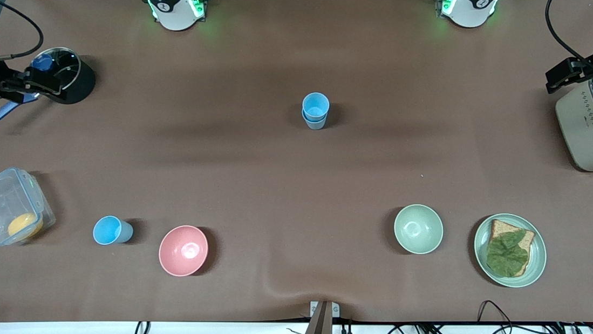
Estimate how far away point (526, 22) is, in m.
1.26
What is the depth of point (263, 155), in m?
1.11
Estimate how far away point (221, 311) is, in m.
0.96
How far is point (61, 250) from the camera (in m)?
1.03
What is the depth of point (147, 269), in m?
1.00
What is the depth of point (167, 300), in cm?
97.2
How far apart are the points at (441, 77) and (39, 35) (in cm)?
143.1
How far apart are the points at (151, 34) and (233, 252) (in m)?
0.83
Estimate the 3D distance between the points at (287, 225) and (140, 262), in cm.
42.9
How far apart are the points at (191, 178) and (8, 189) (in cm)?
55.1
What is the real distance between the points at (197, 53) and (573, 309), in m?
1.36
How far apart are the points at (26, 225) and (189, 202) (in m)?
0.43
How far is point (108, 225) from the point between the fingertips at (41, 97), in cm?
43.4
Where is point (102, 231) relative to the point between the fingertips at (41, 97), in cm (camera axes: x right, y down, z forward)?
-5.1, 34.1, 28.4
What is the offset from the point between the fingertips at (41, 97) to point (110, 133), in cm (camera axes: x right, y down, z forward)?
-11.7, 6.6, 43.3
